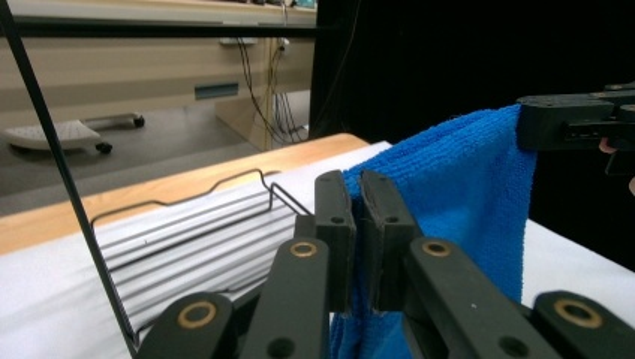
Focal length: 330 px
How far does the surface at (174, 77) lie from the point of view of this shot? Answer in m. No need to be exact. 1.36 m
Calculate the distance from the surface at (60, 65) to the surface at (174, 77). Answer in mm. 379 mm
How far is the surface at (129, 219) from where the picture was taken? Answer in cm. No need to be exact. 38 cm
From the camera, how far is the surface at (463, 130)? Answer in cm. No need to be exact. 15 cm
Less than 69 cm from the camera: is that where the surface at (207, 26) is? no
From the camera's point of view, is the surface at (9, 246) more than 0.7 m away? no
